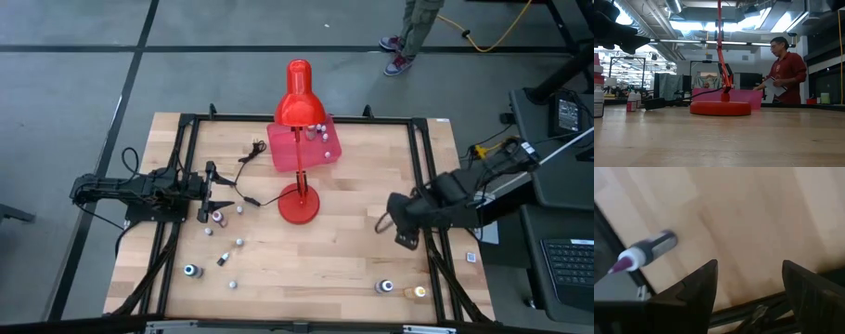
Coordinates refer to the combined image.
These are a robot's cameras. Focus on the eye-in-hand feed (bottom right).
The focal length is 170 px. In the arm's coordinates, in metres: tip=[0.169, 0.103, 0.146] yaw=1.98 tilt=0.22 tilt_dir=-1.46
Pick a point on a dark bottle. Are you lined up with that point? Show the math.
Dark bottle: at (645, 251)
Where the gripper would land: (764, 226)
Error right in the picture ≈ -0.147 m
Error up in the picture ≈ -0.025 m
Picture right, in the arm's axes = (cos(yaw), sin(yaw)) = (cos(1.98), sin(1.98)) = (-0.398, 0.917)
Picture up, in the arm's axes = (-sin(yaw), cos(yaw)) = (-0.917, -0.398)
Move = error right × picture right + error up × picture up = -0.147 × (-0.398, 0.917) + (-0.025) × (-0.917, -0.398) = (0.081, -0.125) m
Goal = tip + move = (0.169, 0.103) + (0.081, -0.125) = (0.250, -0.022) m
Length of the move = √(0.081² + (-0.125)²) = 0.149 m
Lined up (within 0.02 m)? 0.149 ≥ 0.02, so no
